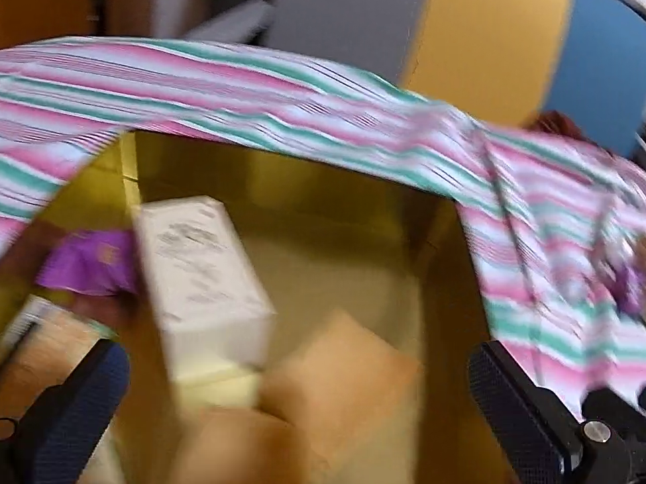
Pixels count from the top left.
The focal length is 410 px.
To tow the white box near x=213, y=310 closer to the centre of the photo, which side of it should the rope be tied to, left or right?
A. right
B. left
A. right
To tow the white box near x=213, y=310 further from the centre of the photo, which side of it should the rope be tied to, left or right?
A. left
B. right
A. left
